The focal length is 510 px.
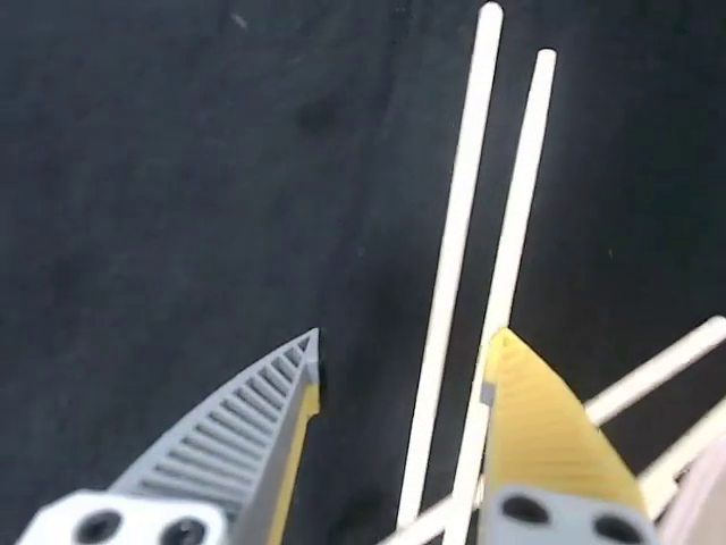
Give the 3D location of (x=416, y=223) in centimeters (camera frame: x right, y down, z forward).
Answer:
(1.8, -1.2, 14.1)

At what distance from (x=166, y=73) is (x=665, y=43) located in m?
0.132

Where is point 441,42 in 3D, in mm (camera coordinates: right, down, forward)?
(24, -59, 136)

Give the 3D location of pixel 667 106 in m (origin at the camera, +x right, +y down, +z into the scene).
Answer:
(0.084, -0.042, 0.137)

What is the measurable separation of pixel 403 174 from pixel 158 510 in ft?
0.323

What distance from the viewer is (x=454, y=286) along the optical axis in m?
0.143

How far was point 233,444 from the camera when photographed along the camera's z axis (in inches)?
3.65

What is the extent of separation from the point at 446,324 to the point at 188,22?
0.106 metres

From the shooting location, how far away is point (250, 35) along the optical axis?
0.448 ft

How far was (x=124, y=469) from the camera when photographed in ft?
0.497

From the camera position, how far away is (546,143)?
5.45 inches

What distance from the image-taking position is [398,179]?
0.140 metres

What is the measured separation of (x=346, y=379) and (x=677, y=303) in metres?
0.094

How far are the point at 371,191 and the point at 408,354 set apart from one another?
4.7cm

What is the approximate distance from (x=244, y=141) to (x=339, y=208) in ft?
0.103

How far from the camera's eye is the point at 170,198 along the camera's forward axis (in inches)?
5.57

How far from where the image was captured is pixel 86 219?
0.467ft

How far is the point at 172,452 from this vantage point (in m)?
0.090
